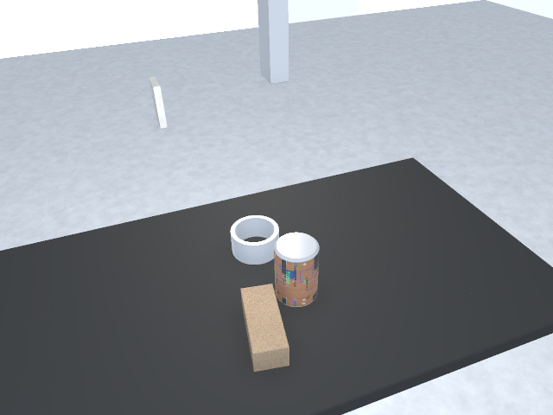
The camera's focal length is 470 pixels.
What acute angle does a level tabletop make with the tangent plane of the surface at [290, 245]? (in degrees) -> 0°.
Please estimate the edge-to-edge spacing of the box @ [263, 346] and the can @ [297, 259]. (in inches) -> 0.3 in.
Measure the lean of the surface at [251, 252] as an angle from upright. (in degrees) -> 0°.
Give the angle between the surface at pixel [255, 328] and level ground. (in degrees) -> 0°.
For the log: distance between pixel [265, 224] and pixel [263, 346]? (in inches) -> 11.8 in.
